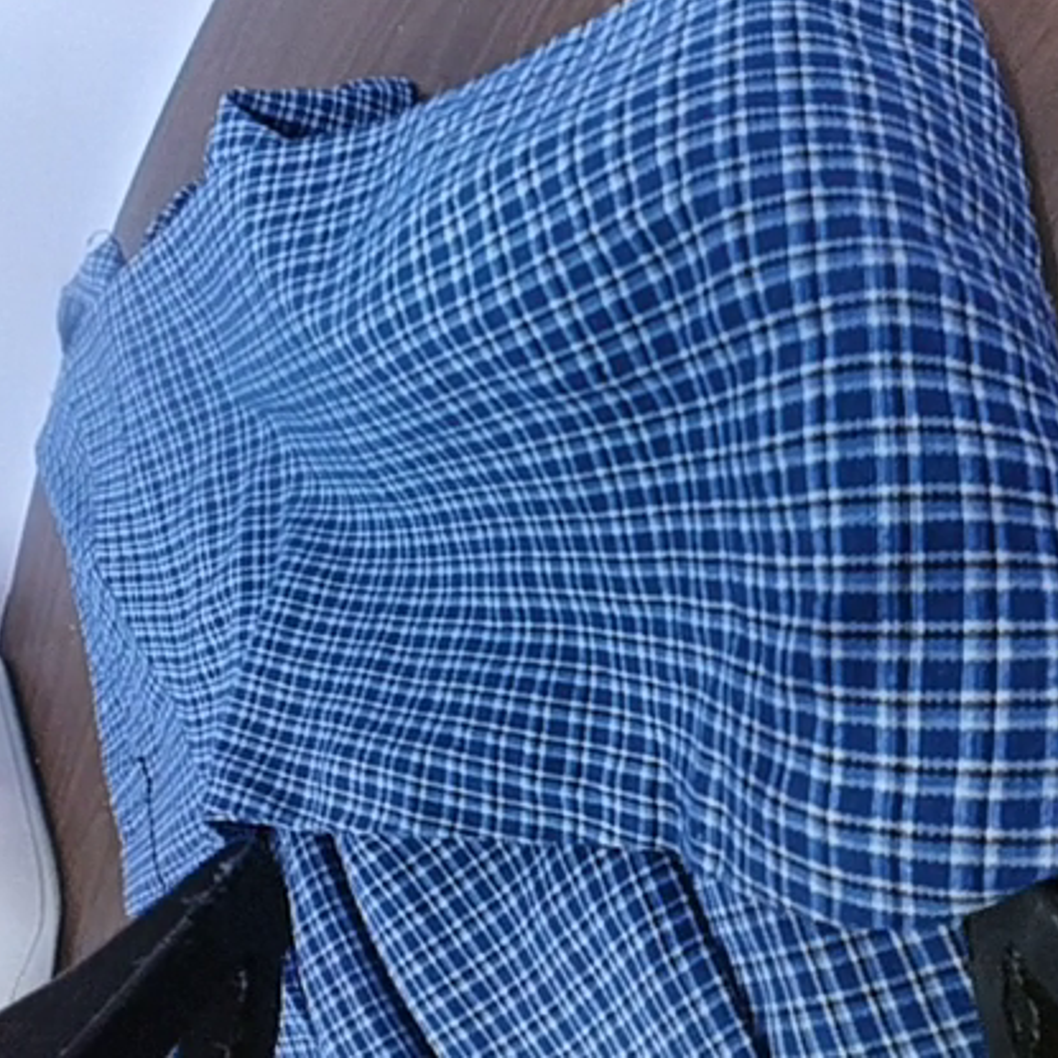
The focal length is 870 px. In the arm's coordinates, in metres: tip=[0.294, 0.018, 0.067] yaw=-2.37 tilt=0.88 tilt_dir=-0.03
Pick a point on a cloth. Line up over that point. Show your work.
Cloth: at (582, 521)
Going straight down, the gripper lands at: (735, 857)
Offset right in the picture ≈ -0.042 m
Offset up in the picture ≈ 0.051 m
Picture right, in the arm's axes = (cos(yaw), sin(yaw)) = (cos(-2.37), sin(-2.37)) = (-0.717, -0.697)
Picture up, in the arm's axes = (-sin(yaw), cos(yaw)) = (0.697, -0.717)
Move = offset right × picture right + offset up × picture up = -0.042 × (-0.717, -0.697) + 0.051 × (0.697, -0.717) = (0.066, -0.007) m
Target = tip + move = (0.294, 0.018) + (0.066, -0.007) = (0.360, 0.011) m
Length of the move = √(0.066² + (-0.007)²) = 0.066 m
Lined up already (within 0.02 m)? 0.066 ≥ 0.02, so no
